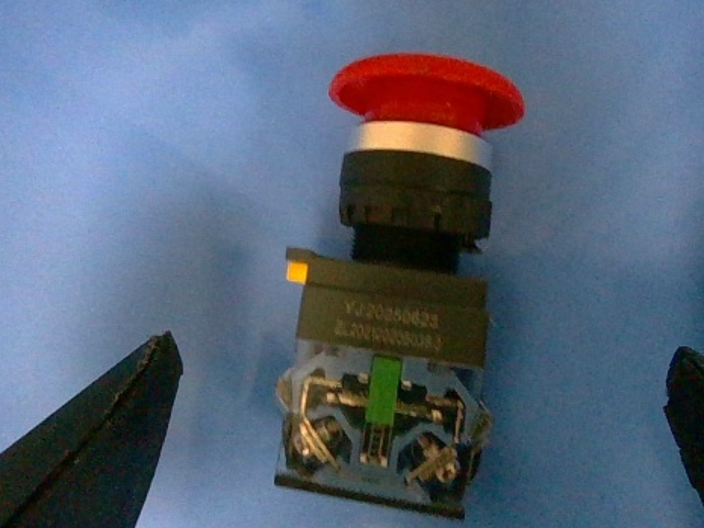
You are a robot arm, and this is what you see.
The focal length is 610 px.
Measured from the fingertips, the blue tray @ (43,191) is 10.3 centimetres away.
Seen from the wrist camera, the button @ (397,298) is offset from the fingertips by 0.2 centimetres to the left.
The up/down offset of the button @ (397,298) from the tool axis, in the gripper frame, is 0.6 centimetres up.
